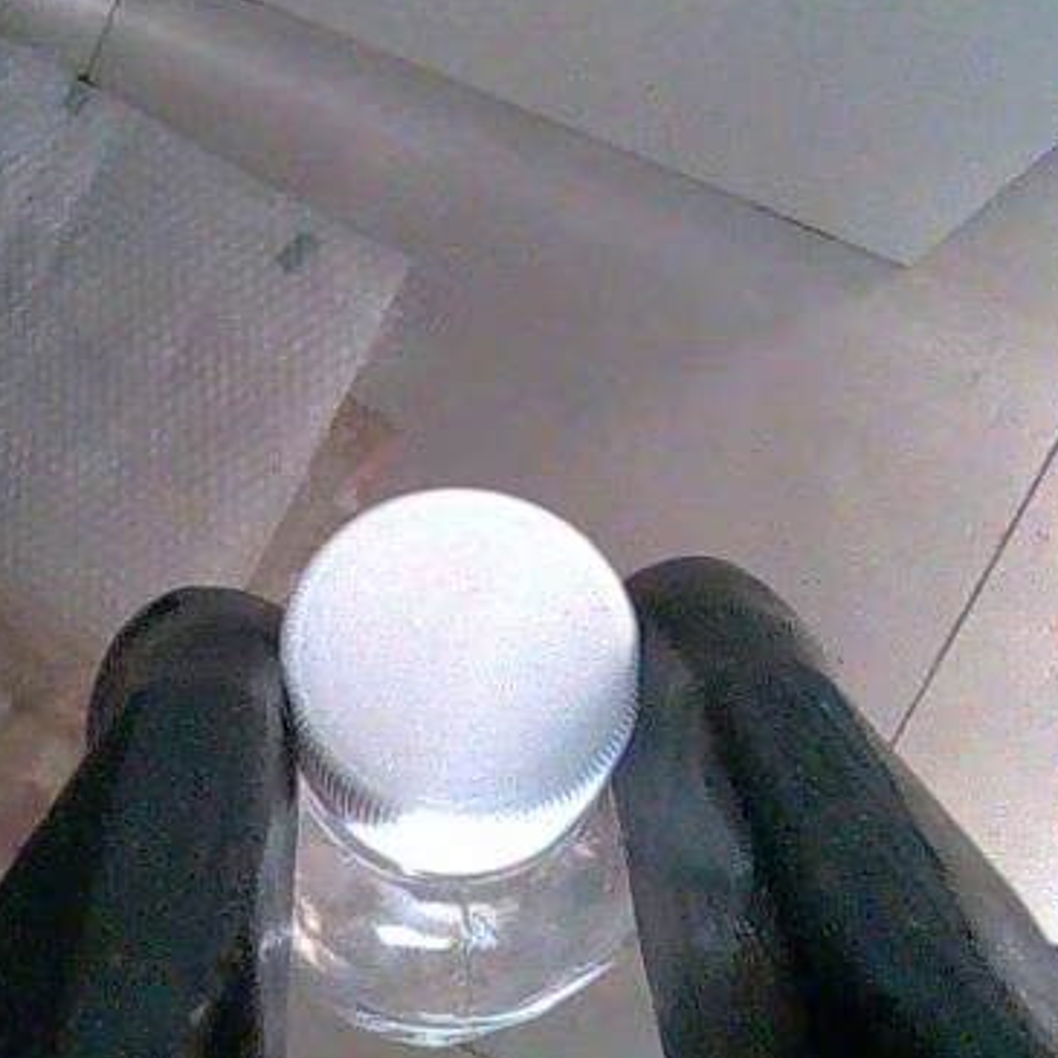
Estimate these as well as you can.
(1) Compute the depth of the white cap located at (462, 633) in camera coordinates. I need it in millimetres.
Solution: 90 millimetres from the camera.
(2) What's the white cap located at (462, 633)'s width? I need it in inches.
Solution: 1.0 inches
